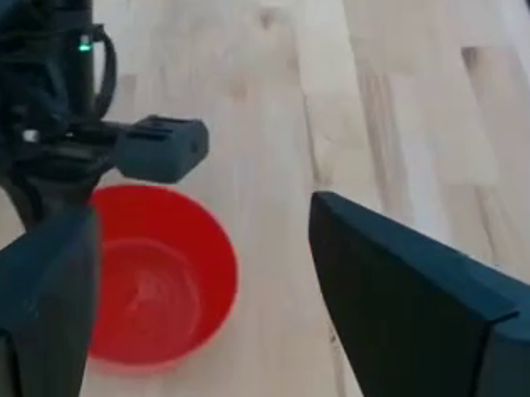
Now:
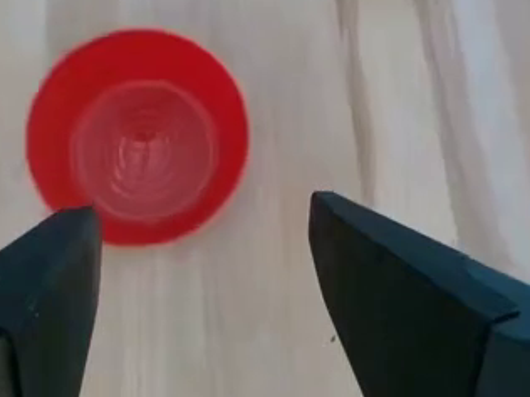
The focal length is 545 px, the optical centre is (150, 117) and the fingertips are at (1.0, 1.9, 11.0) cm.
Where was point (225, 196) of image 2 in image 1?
[209, 335]
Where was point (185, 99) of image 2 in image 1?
[176, 258]
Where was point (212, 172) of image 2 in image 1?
[197, 322]
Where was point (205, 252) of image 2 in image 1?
[189, 391]
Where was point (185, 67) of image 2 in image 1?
[180, 227]
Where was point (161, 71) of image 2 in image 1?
[158, 230]
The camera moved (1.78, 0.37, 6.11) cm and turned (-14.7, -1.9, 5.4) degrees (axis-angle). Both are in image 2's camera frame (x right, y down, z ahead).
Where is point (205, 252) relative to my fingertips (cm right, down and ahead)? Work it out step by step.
Same point in image 1: (189, 391)
Lens distortion: small, but there's too little parallax to triangulate reliably
Depth ≈ 30.6 cm
Right of the camera = (x - centre x) * depth / focal length = (205 - 150) * 30.6 / 545 = 3.1 cm
Down from the camera = (y - centre y) * depth / focal length = (252 - 117) * 30.6 / 545 = 7.6 cm
From the fingertips = (right, down, depth) - fingertips = (3.1, 7.6, 30.6) - (1.0, 1.9, 11.0) = (2.1, 5.7, 19.6) cm
If I closed now, would that point be between the fingertips? no
